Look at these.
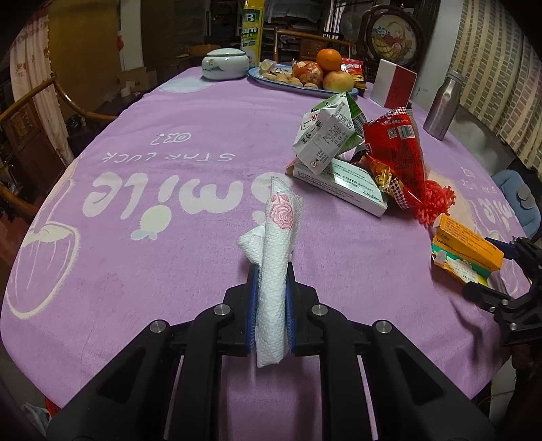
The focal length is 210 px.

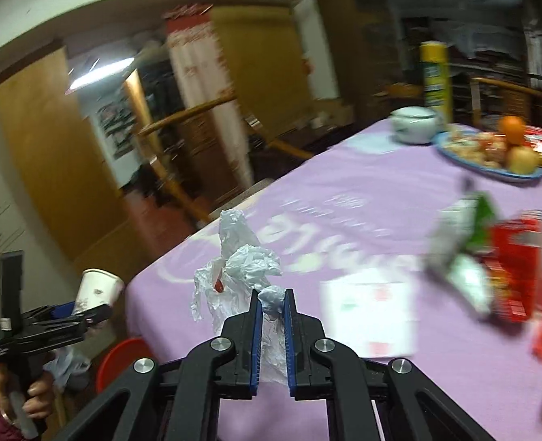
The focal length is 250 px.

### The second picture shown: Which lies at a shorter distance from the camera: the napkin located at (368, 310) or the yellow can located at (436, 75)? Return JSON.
{"result": "napkin"}

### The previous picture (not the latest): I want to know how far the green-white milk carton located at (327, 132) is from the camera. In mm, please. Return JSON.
{"result_mm": 160}

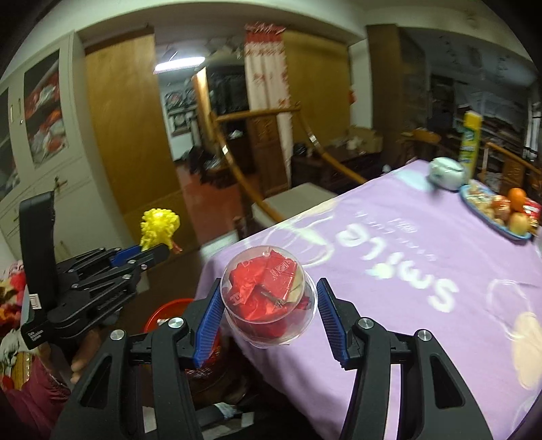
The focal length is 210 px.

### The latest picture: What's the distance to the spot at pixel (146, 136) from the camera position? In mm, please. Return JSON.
{"result_mm": 1153}

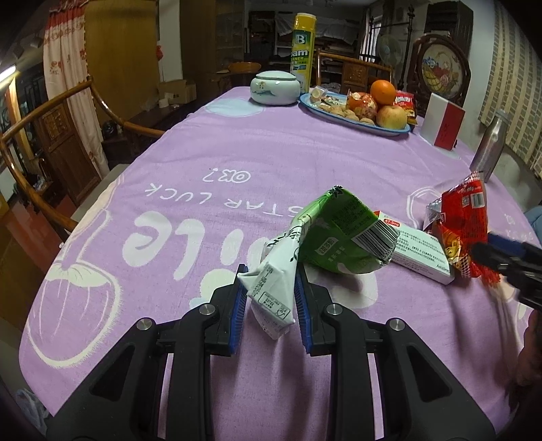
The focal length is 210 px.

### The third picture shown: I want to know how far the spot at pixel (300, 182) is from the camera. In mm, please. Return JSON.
{"result_mm": 1976}

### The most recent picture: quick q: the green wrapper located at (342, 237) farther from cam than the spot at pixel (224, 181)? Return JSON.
{"result": false}

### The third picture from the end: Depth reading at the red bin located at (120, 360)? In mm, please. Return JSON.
{"result_mm": 460}

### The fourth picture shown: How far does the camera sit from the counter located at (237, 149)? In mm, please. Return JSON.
{"result_mm": 309}

